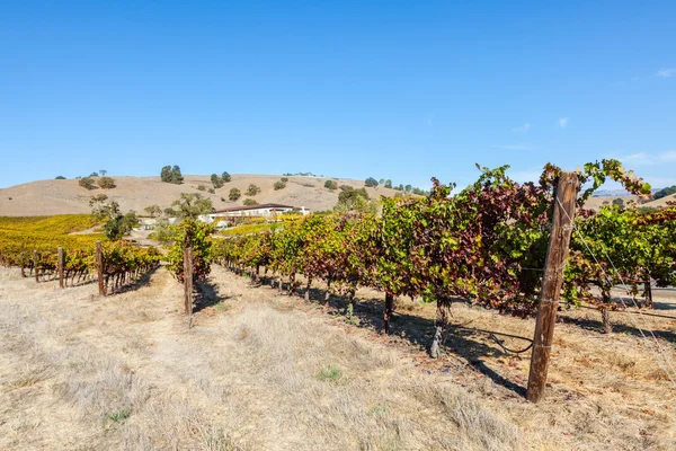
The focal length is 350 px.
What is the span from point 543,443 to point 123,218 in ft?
220

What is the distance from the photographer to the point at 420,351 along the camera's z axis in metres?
10.2

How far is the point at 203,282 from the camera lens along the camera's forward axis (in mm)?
27094

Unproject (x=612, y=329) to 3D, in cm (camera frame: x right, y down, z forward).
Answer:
(969, 368, 1230)

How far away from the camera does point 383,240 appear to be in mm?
11445

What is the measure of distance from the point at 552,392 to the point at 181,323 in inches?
513

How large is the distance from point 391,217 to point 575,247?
16.2ft

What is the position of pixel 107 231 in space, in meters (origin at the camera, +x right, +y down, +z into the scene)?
(-35.46, 0.95, 53.62)

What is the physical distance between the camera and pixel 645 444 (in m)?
5.25

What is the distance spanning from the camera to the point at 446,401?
676 centimetres

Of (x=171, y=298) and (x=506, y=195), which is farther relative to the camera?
(x=171, y=298)

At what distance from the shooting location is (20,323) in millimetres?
13812

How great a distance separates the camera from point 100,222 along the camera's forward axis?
72.6 m

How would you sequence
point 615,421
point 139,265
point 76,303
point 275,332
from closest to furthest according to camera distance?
1. point 615,421
2. point 275,332
3. point 76,303
4. point 139,265

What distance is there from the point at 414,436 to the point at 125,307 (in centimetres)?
1612

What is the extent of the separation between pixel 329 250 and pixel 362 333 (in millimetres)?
3927

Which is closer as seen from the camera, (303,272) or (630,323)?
(630,323)

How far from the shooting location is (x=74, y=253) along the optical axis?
76.9ft

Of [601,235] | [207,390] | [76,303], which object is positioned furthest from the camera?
[76,303]

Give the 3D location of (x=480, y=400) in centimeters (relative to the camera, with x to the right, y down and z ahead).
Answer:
(283, 348, 691)

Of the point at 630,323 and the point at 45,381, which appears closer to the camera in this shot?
the point at 45,381

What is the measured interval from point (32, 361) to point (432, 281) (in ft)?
36.6

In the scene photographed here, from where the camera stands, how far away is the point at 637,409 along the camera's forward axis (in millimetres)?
6375
